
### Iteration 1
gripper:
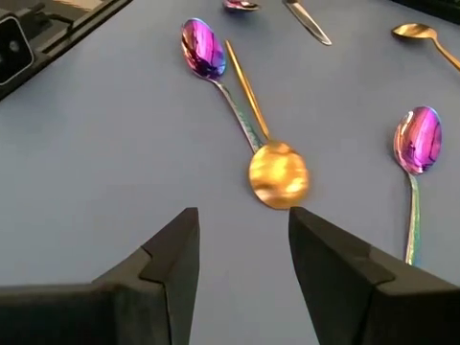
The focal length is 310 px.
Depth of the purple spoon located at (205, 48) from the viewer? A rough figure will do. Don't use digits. three hundred three millimetres
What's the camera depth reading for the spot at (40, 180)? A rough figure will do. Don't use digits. two hundred twenty-three millimetres
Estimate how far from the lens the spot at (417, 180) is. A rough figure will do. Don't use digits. two hundred eighty-nine millimetres

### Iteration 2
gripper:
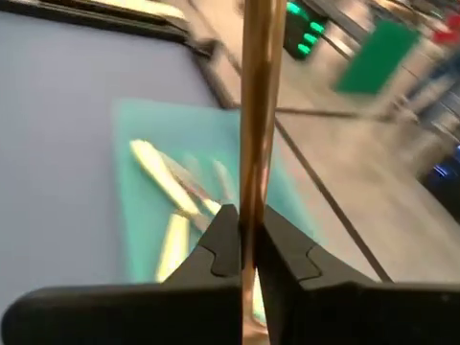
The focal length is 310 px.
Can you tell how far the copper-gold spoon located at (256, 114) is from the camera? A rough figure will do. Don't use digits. seventy-four millimetres

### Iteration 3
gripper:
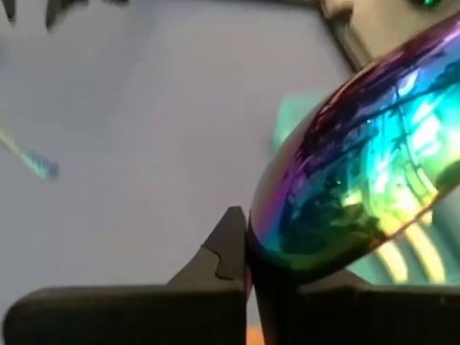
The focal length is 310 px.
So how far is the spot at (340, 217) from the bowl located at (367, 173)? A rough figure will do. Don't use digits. eleven millimetres

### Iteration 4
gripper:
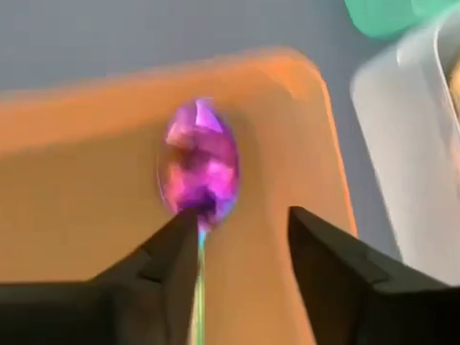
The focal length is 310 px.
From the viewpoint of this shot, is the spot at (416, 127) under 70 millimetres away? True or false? false
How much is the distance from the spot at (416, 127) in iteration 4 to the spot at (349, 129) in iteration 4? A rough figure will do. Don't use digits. forty-one millimetres
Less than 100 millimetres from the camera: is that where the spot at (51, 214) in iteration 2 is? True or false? false
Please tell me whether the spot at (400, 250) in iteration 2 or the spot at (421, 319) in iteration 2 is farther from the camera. the spot at (400, 250) in iteration 2
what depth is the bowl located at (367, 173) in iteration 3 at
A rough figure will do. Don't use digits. sixty-four millimetres
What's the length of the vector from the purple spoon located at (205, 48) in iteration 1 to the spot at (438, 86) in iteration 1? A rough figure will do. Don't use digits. two hundred seventy-eight millimetres
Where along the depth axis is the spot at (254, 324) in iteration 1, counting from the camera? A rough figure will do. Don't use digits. one hundred ninety-seven millimetres
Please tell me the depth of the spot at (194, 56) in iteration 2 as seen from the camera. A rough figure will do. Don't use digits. six hundred six millimetres
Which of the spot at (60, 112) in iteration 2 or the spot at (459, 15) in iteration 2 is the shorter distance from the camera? the spot at (60, 112) in iteration 2
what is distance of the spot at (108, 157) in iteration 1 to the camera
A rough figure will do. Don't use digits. two hundred forty-four millimetres
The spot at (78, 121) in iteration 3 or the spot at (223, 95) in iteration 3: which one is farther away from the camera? the spot at (223, 95) in iteration 3
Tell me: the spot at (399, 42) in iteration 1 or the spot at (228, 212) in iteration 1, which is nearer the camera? the spot at (228, 212) in iteration 1
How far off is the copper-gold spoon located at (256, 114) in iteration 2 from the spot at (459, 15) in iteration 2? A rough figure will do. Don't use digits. four thousand forty-nine millimetres
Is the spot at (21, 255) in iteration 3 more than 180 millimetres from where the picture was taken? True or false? true
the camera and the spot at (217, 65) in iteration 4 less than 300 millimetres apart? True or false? true
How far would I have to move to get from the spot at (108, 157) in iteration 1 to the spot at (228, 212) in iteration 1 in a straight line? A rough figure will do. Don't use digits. one hundred four millimetres
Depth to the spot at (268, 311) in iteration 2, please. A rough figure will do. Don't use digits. eighty-one millimetres
